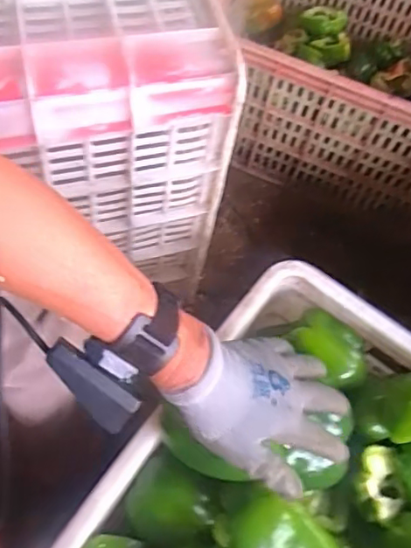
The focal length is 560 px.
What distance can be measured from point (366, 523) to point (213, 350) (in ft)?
0.804

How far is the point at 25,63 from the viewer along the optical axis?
40.8cm

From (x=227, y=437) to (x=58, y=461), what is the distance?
0.374 metres

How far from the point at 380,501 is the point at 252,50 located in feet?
1.969

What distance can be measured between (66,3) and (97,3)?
2.8 centimetres

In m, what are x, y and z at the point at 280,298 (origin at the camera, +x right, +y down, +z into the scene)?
(0.088, 0.026, 0.681)

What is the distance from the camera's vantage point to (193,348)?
37.4 centimetres

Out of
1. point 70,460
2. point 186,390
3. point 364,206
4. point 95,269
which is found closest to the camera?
point 95,269

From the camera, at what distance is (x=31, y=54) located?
41.4cm

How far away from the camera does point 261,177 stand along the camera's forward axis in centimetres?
105.0

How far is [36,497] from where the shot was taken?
0.717m

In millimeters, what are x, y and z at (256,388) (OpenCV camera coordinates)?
(35, 77, 410)

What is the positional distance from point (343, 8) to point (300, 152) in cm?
44.3

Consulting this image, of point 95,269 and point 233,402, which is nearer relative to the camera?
point 95,269

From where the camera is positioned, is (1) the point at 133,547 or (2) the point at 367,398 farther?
(2) the point at 367,398

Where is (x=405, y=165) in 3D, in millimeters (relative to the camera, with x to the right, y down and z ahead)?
(320, -175, 889)

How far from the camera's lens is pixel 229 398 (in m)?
0.396

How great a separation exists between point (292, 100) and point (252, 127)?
0.386 feet

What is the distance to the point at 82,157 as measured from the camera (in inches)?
18.82

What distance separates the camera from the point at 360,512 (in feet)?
1.732

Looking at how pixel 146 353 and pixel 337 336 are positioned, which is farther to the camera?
pixel 337 336

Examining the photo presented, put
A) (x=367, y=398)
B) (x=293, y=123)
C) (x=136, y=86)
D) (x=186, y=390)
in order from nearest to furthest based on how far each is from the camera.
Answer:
(x=186, y=390), (x=136, y=86), (x=367, y=398), (x=293, y=123)

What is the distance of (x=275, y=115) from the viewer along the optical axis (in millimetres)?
914
